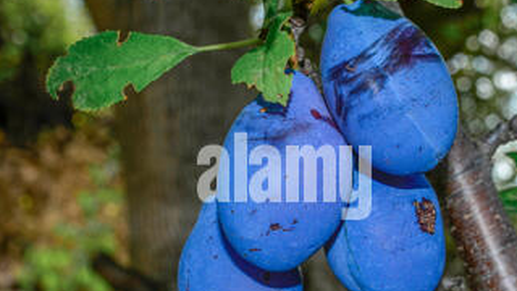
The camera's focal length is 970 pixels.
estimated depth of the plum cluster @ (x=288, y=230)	24 centimetres
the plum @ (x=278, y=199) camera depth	24 centimetres
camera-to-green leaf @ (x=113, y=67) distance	26 centimetres
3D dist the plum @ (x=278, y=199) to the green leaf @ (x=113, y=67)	6 centimetres
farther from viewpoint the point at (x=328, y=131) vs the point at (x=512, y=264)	the point at (x=512, y=264)
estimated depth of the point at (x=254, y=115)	25 centimetres
